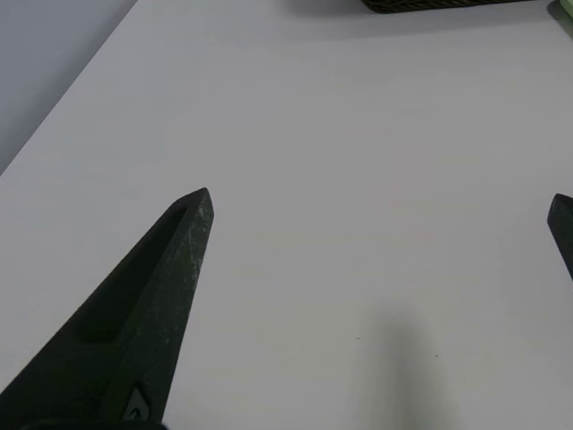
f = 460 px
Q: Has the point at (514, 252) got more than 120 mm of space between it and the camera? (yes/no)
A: Yes
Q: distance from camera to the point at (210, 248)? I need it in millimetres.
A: 244 mm
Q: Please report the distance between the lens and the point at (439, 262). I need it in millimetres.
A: 212 mm
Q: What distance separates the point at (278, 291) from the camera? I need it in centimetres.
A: 21.7 cm
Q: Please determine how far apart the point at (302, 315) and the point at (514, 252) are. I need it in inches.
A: 4.2 in
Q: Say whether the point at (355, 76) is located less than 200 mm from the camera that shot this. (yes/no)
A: No
